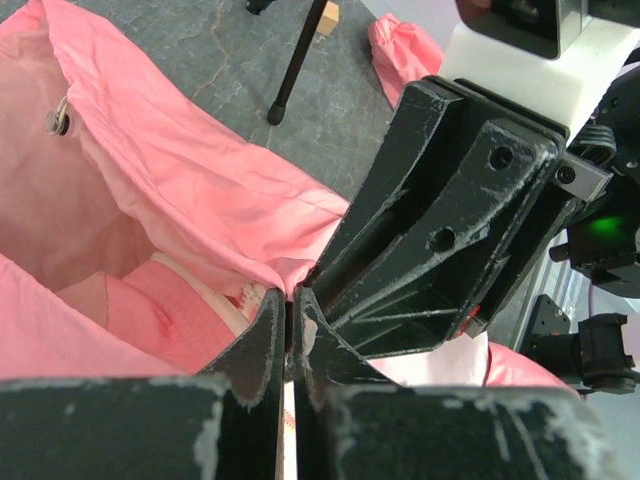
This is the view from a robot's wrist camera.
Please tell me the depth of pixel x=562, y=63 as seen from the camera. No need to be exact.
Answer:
15 centimeters
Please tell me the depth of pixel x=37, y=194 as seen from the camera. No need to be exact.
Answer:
35 centimeters
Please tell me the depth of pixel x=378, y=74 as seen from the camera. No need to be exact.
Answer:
63 centimeters
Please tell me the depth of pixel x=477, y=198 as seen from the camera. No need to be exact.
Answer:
15 centimeters
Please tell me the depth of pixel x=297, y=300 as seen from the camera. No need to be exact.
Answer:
13 centimeters
